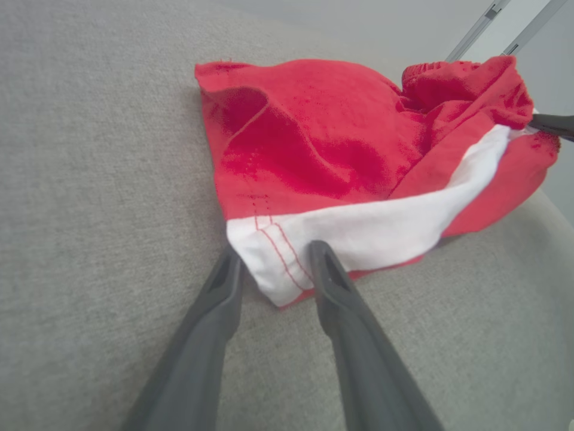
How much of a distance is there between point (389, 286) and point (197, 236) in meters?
0.098

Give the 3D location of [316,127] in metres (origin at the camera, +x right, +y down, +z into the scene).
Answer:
(0.015, -0.045, 0.155)

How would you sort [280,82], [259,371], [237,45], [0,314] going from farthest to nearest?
[237,45] → [280,82] → [259,371] → [0,314]

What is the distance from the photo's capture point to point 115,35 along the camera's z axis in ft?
0.561

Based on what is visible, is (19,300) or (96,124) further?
(96,124)

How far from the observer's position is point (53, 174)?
0.335 feet

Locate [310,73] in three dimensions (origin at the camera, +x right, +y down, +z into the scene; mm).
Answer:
(14, -83, 177)

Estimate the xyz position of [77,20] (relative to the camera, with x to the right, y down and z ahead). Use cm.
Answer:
(-11.9, -11.1, 16.4)

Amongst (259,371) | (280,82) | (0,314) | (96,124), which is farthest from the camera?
(280,82)

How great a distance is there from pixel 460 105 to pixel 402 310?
141mm

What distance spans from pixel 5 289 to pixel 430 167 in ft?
0.606

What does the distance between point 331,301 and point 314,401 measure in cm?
5.3

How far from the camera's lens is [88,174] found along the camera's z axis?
10.9cm

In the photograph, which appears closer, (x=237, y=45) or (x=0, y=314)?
(x=0, y=314)

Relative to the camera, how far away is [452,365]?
140 mm

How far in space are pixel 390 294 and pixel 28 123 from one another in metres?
0.172

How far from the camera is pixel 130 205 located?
110 mm

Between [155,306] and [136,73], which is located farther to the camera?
[136,73]

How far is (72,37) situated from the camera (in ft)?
0.502

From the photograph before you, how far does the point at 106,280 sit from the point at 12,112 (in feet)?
0.256

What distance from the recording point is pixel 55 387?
0.236ft

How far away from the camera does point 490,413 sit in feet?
0.439

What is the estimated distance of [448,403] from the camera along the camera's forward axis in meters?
0.126
